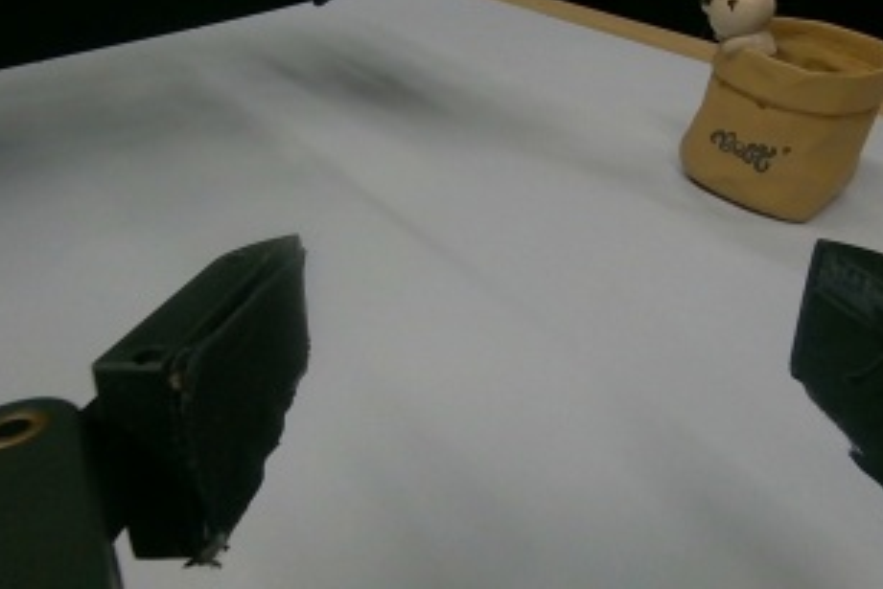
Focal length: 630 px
Not the length, the width: how wide is the tan fabric pouch @ 783,116? It's about 7.2 centimetres across.
